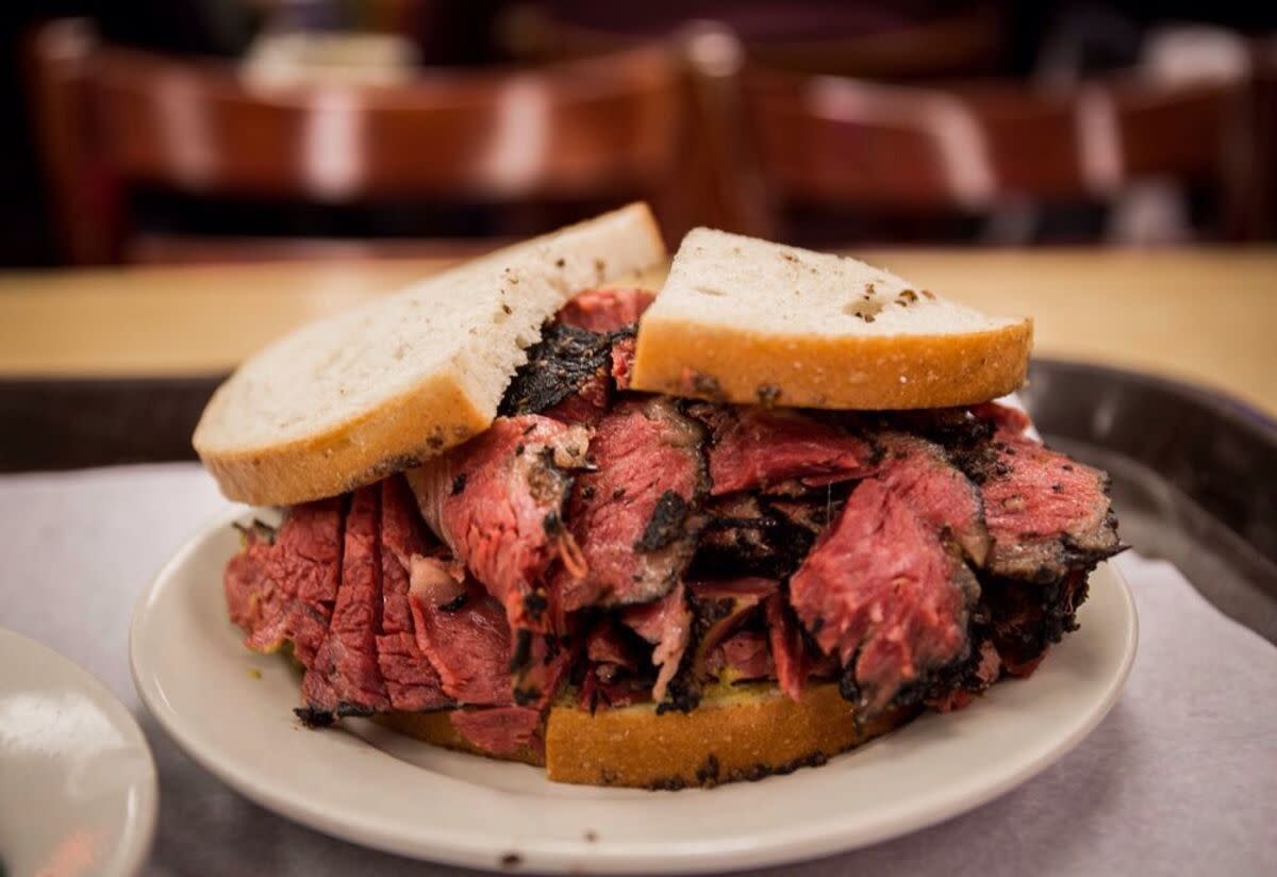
[request] Roughly how far is the bottom slice of bread located at [683, 738] from the top slice of bread located at [404, 365] in the actual scene?
[reply] About 0.087 m.
[request] distance camera the pastrami sandwich
[reply] About 0.314 m.
[request] check: width of the pastrami slice with pepper crust located at [883, 596] < 0.06 m?
[reply] Yes.
[request] From end to end, how long is the pastrami sandwich?
[reply] About 0.157 m.
